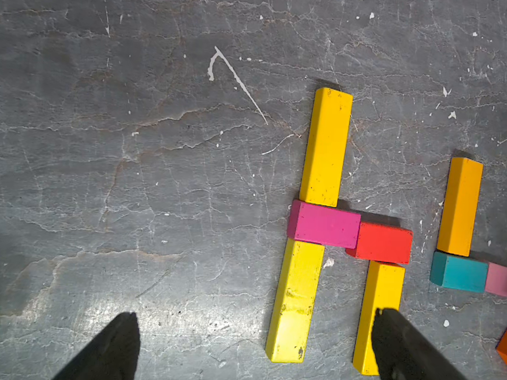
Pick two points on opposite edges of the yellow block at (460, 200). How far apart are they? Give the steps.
Real size ≈ 9.0 cm
Opposite edges: (452, 253), (468, 159)
Size in pixels = sqrt((468 - 452)^2 + (253 - 159)^2) = 95 px
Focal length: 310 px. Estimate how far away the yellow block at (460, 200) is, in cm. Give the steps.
Depth = focal length * real size / size in pixels = 310 * 9.0 / 95 = 29.4 cm
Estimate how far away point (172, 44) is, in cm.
23.0
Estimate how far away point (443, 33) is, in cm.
32.0
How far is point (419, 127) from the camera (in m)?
0.309
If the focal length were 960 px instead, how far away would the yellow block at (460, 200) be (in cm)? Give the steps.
Depth = focal length * real size / size in pixels = 960 * 9.0 / 95 = 90.9 cm
